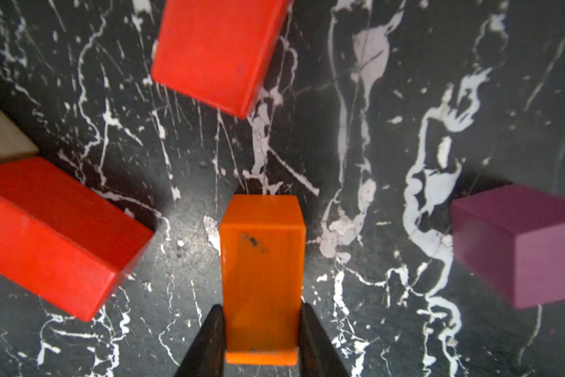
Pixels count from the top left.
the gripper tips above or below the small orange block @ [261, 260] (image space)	Below
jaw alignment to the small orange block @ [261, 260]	Left by 0.7 centimetres / up by 2.9 centimetres
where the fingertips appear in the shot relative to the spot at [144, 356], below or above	Above
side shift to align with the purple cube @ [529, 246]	Right by 8.4 centimetres
